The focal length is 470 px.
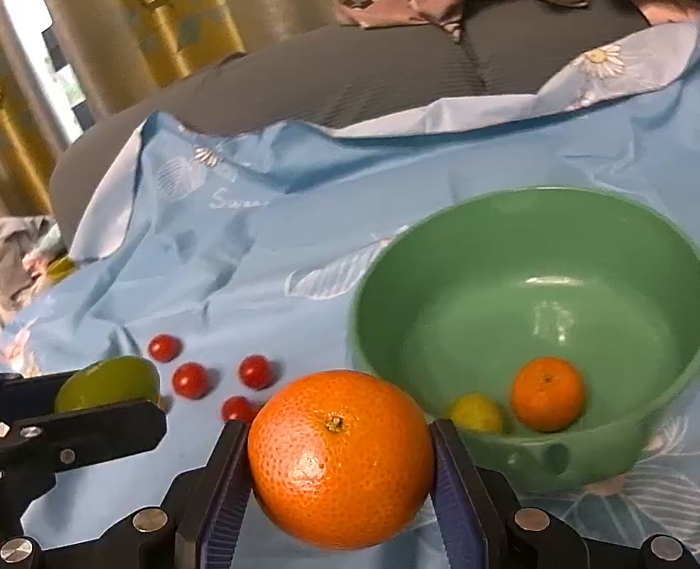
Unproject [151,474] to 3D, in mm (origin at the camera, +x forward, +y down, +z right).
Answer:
(311, 142, -150)

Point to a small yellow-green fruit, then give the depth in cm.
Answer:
(476, 413), 23.6 cm

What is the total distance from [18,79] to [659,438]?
4.487 ft

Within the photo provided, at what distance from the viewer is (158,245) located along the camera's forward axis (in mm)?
625

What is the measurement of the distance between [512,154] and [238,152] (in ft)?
1.171

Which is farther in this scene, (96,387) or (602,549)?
(96,387)

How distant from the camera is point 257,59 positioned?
0.670 metres

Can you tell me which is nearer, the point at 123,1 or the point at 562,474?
the point at 562,474

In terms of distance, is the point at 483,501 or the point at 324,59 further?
the point at 324,59

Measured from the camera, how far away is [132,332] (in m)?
0.445

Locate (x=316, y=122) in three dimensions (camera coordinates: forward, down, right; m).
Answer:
(0.626, -0.226, -0.045)

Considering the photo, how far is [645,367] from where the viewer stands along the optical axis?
9.60 inches

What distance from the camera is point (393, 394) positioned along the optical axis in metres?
0.105

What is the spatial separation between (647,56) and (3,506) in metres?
0.674

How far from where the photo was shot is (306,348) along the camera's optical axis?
1.217 feet

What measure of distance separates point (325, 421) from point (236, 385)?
0.943 ft

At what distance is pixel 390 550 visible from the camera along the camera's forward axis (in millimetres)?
195

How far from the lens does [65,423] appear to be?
0.390ft
